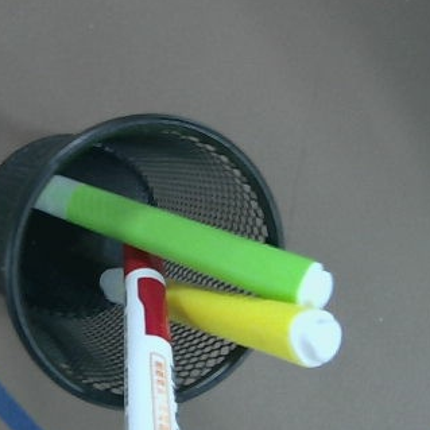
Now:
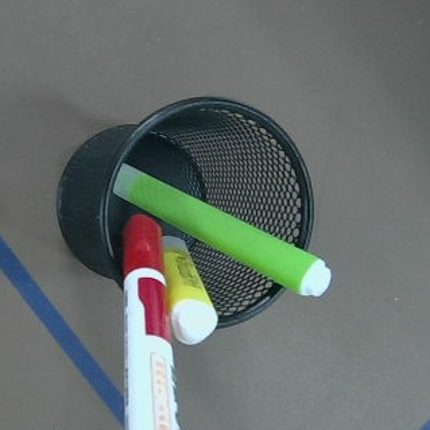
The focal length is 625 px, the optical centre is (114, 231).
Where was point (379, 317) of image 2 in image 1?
[362, 341]
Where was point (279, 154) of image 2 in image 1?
[233, 173]
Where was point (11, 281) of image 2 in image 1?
out of view
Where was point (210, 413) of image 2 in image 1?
out of view
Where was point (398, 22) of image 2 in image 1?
out of view
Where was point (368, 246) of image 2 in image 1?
[349, 260]
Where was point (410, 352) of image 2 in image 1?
[397, 378]
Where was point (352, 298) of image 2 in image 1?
hidden
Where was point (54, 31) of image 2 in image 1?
out of view
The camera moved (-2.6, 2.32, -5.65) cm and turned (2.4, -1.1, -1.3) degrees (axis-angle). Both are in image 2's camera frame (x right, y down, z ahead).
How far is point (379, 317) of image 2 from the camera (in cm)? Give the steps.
In image 1: (362, 341)
Lens distortion: small
Corrected for the turn = (362, 341) rotated by (-2.4, 1.1, 1.3) degrees = (375, 375)
Shift in y = 375 - 317 = 58 px
Pixels from centre = 375 - 231 = 144 px
Depth = (focal length * move down - pixels from centre * move ahead) / shift = (625 * 2.32 - 144 * (-5.65)) / 58 = (1450 - (-813.6)) / 58 = 2263.6 / 58 = 39.0 cm
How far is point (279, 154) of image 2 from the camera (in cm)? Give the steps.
In image 1: (233, 173)
Lens distortion: small
Corrected for the turn = (233, 173) rotated by (-2.4, 1.1, 1.3) degrees = (246, 202)
Shift in y = 202 - 154 = 48 px
Pixels from centre = 202 - 231 = -29 px
Depth = (focal length * move down - pixels from centre * move ahead) / shift = (625 * 2.32 - (-29) * (-5.65)) / 48 = (1450 - 163.85) / 48 = 1286.15 / 48 = 26.8 cm
